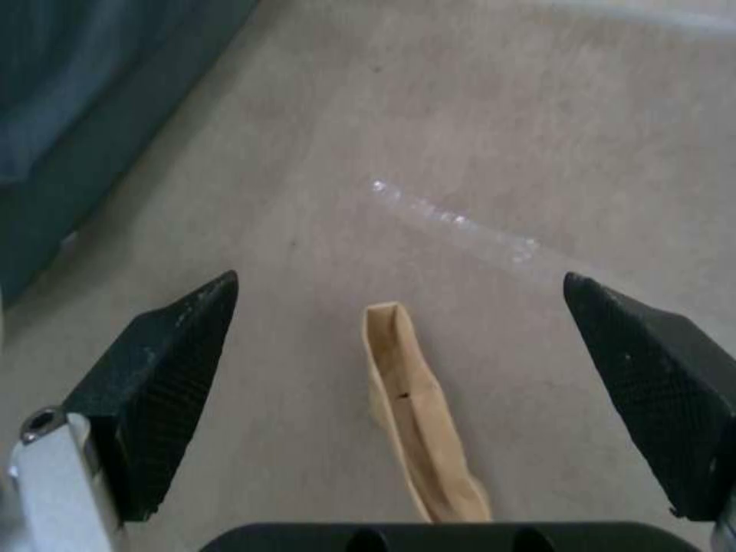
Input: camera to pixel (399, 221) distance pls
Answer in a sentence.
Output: I'd estimate 61.7 cm.
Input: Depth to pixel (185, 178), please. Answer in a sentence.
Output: Pixel (185, 178) sits about 67.3 cm away.
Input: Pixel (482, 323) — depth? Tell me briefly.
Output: Roughly 51.8 cm from the viewpoint.
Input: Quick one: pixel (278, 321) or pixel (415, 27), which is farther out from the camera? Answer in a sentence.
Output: Pixel (415, 27) is further.
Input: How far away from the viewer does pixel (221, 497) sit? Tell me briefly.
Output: Roughly 40.6 cm.
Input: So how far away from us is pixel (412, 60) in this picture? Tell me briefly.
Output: About 81.9 cm from the camera.
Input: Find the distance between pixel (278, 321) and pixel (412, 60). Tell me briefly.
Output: Around 55.0 cm, point to point.
